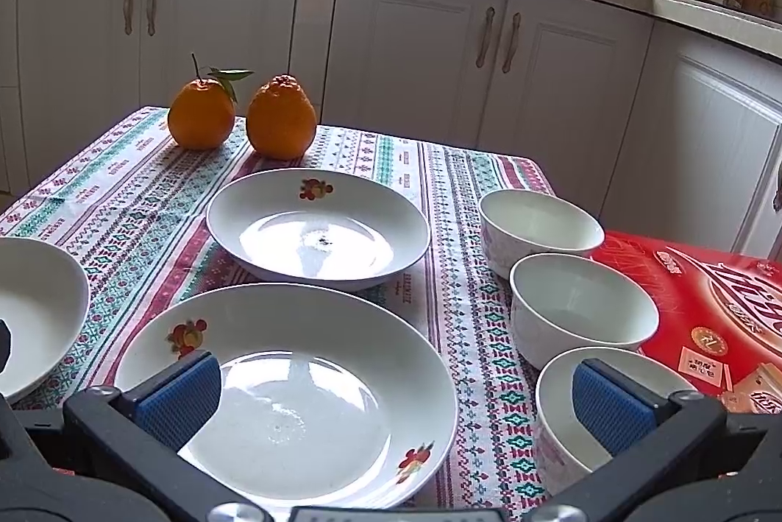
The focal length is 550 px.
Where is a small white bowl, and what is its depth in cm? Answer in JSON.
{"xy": [566, 300], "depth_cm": 39.9}
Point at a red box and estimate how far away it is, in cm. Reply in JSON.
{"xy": [741, 330], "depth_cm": 46.0}
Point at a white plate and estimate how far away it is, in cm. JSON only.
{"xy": [321, 227], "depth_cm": 48.6}
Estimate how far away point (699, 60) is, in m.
0.97
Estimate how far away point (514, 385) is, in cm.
34.6
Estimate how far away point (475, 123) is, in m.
1.29
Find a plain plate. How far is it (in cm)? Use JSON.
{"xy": [337, 407], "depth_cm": 30.0}
